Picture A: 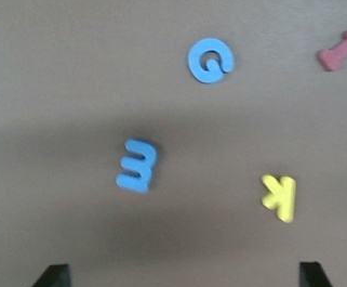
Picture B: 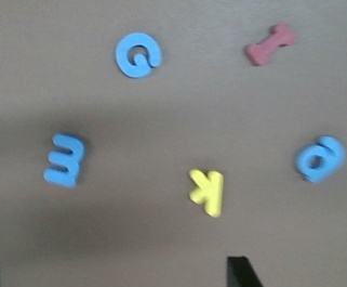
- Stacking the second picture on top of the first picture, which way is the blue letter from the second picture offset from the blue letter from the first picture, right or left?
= left
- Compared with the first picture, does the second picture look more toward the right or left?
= right
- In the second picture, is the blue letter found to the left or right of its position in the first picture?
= left
